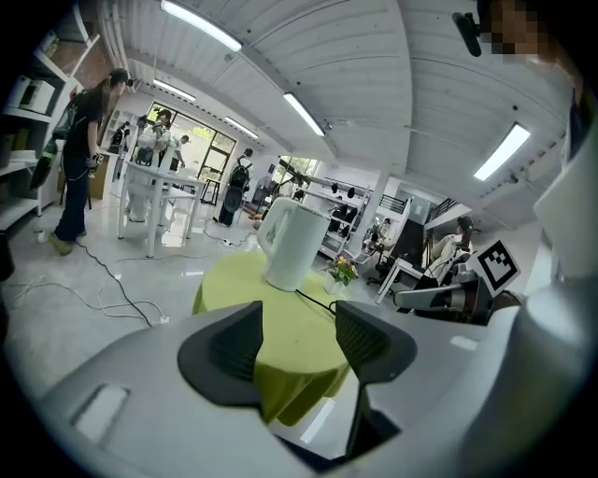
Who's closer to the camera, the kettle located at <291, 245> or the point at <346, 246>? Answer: the kettle located at <291, 245>
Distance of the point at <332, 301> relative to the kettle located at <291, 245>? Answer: around 24.6cm
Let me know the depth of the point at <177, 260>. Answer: around 112.0cm
